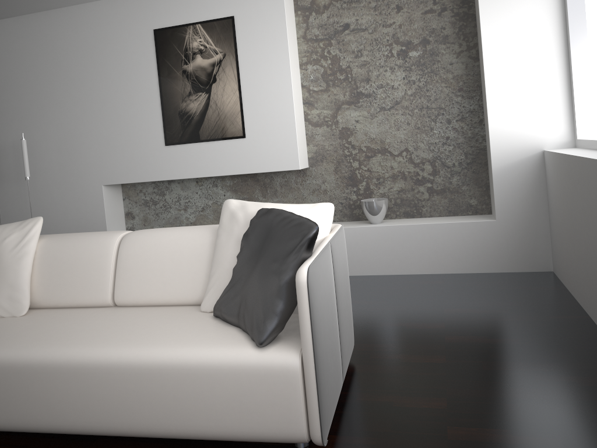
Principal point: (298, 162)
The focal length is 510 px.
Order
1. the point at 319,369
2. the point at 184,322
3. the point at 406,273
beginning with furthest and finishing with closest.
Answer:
1. the point at 406,273
2. the point at 184,322
3. the point at 319,369

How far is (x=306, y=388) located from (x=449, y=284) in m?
2.15

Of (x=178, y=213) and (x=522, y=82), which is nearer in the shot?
(x=522, y=82)

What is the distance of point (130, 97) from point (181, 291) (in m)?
2.59

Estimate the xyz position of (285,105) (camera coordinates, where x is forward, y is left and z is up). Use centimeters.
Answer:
(413, 11, 46)

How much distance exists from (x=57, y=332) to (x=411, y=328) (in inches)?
70.3

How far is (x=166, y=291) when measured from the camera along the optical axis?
2.41 m

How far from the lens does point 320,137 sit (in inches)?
172

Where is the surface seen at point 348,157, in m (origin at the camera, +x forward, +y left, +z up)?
(4.30, -0.42, 0.04)

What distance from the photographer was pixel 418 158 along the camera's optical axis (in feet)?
13.6

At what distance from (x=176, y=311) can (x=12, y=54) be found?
145 inches

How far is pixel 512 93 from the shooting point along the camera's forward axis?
12.1 feet

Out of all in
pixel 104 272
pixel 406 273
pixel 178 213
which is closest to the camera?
pixel 104 272

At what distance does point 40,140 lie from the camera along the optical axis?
4.78m

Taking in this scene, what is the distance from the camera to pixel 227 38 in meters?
4.23

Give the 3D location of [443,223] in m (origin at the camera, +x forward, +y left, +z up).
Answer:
(3.86, -1.09, -0.46)

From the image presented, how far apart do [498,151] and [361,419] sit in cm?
239

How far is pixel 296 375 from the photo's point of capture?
5.59 ft

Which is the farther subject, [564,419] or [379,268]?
[379,268]

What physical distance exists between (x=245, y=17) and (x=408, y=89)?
4.74ft

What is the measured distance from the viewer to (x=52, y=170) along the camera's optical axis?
476 centimetres

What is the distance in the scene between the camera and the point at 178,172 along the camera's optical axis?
442cm
